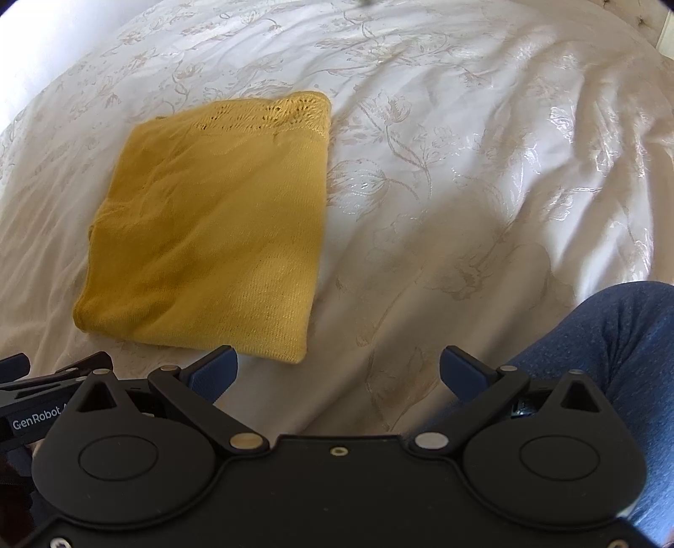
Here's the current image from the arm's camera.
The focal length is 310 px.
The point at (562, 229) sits 21.5 cm from the camera.
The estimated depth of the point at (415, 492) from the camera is 4.3 cm.
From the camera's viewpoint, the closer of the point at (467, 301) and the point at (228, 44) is the point at (467, 301).
